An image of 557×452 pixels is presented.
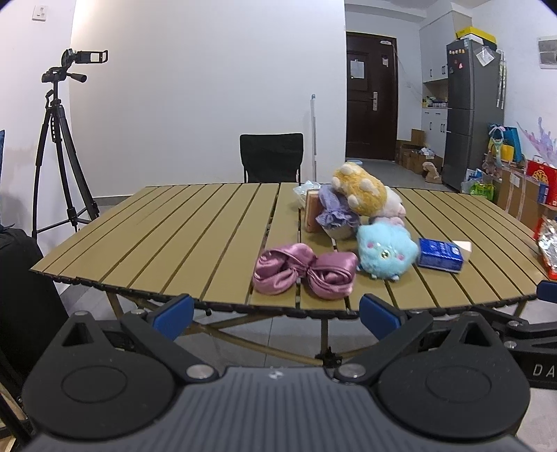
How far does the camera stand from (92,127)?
6.106ft

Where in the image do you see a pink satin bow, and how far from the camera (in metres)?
[305,271], 0.315 metres

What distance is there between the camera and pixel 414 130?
3.616 metres

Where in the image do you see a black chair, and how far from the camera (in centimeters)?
[272,162], 142.9 centimeters

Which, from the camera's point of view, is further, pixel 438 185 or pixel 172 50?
pixel 438 185

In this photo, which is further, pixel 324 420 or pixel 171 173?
pixel 171 173

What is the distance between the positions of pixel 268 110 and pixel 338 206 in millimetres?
1599

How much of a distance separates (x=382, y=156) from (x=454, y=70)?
2005 mm

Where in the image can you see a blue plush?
(385, 252)

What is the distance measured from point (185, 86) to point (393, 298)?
2.042 m

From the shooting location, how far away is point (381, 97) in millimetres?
3510

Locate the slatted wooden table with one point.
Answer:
(181, 236)

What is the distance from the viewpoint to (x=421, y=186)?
102.11 inches

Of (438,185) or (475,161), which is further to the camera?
(438,185)

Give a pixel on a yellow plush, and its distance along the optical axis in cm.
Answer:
(360,191), 36.6 cm

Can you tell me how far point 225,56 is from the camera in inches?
62.49

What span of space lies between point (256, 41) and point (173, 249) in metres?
1.806

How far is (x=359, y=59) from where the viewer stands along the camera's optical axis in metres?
3.309

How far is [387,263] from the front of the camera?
1.046 feet

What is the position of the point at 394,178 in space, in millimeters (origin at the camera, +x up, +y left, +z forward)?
(655, -1424, 2899)

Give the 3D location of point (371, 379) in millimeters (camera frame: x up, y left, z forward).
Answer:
(-39, -25, 57)

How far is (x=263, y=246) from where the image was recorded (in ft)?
1.429

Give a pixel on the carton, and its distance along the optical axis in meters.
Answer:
(439, 259), 0.332 meters
